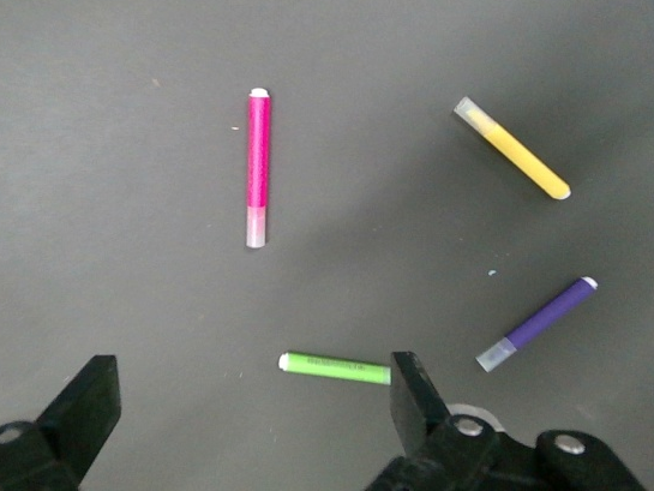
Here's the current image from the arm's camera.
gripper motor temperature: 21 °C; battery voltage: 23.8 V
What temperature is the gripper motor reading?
The gripper motor is reading 21 °C.

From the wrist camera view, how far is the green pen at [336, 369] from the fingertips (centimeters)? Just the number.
28.6

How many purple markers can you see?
Just one

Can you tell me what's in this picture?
Several brightly coloured markers are spread out on a plain grey surface, with the dark jaws of a gripper reaching in at the bottom edge.

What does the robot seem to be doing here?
Picking up markers

